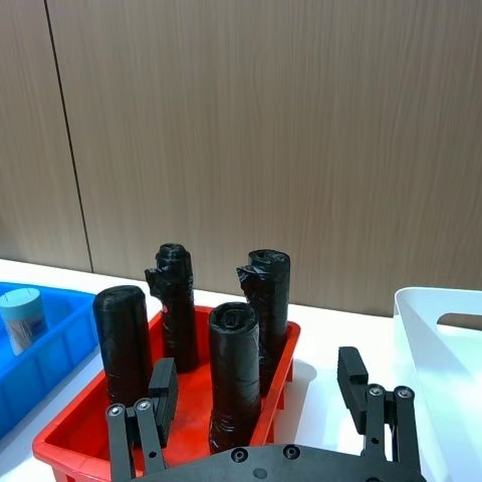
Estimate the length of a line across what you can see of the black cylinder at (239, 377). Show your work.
True span ≈ 3.8 cm
Endpoints: (212, 377), (258, 377)
Span in pixels = 258 - 212 = 46 px
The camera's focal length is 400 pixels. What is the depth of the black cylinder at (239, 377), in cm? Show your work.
Depth = focal length · true span / span in pixels = 400 · 3.8 / 46 = 33.0 cm
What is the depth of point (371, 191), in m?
0.555
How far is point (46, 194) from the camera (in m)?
0.735
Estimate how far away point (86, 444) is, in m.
0.366
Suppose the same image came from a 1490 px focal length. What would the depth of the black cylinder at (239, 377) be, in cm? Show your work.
Depth = focal length · true span / span in pixels = 1490 · 3.8 / 46 = 123.1 cm
